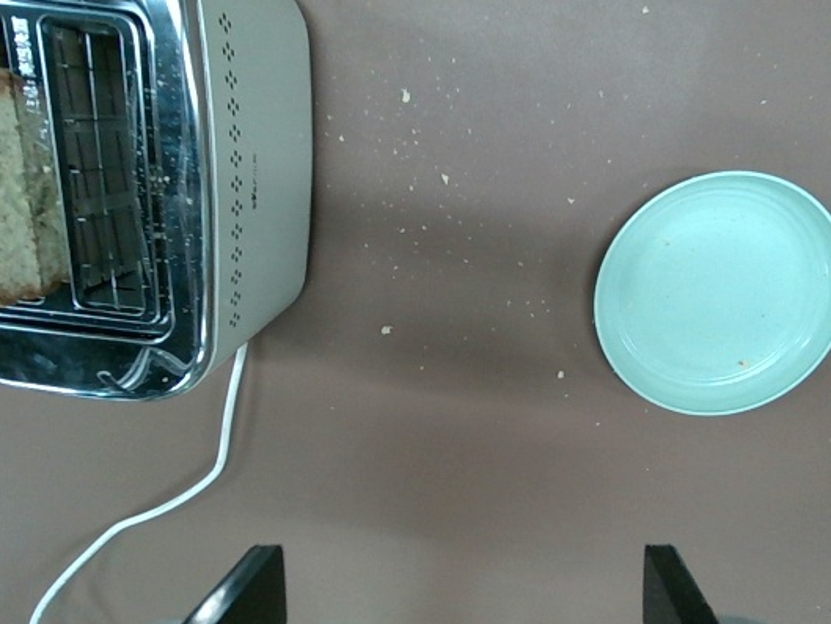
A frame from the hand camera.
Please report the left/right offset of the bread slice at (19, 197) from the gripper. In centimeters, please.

21.9 left

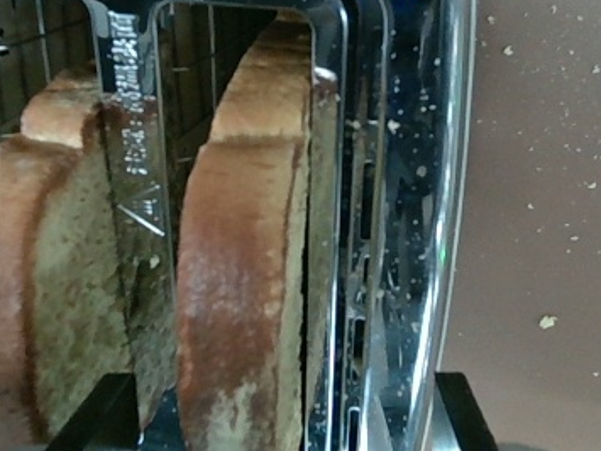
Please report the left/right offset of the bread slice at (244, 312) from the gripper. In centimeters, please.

0.3 left

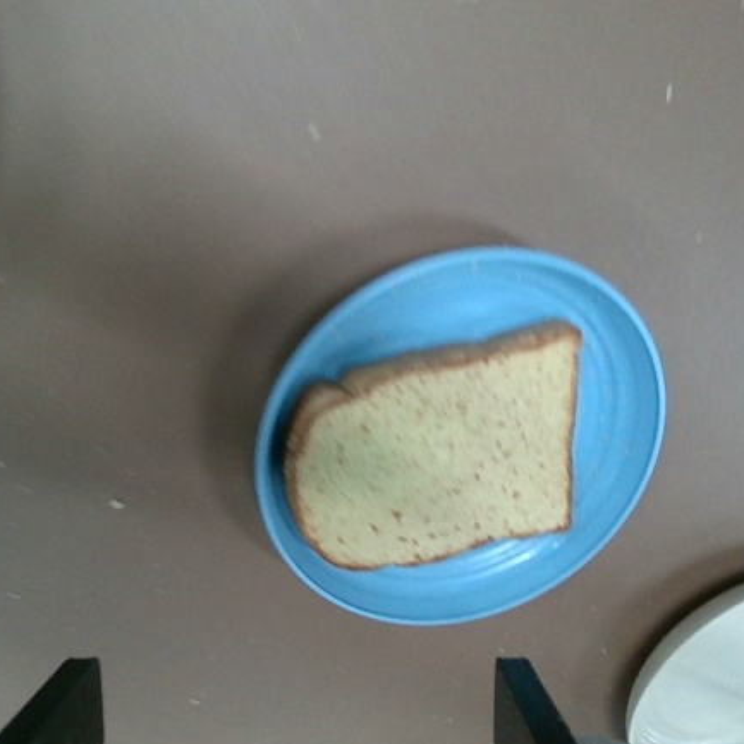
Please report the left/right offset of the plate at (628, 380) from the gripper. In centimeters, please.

14.7 right

